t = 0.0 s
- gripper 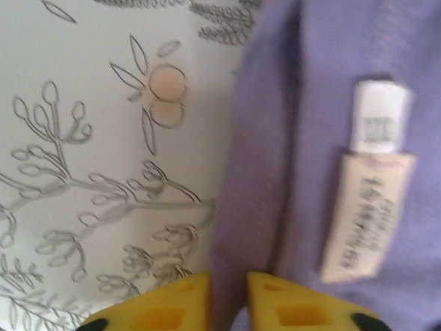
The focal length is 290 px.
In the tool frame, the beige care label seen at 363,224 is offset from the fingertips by 0.04 m to the right, 0.02 m up and 0.00 m forward.
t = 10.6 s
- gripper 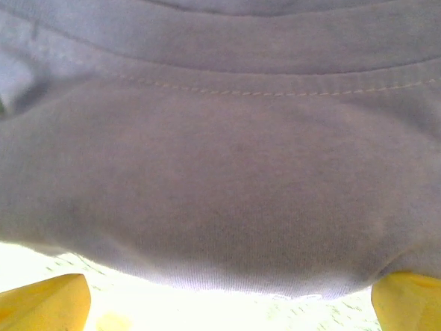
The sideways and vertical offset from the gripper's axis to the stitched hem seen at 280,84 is 0.02 m to the right and 0.05 m up.
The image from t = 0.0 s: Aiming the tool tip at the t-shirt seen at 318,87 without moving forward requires 0.02 m to the right and 0.06 m up.
